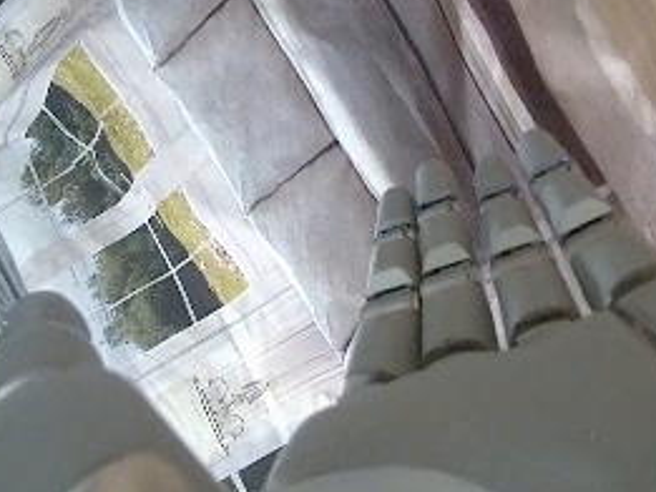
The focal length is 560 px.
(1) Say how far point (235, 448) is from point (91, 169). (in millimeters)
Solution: 398
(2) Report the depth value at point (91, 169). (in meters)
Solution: 0.806
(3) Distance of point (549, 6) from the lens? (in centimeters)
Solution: 56.5
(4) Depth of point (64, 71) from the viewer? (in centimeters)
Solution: 72.1
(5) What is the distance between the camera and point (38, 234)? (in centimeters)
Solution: 83.9
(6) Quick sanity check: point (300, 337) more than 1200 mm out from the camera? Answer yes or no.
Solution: No
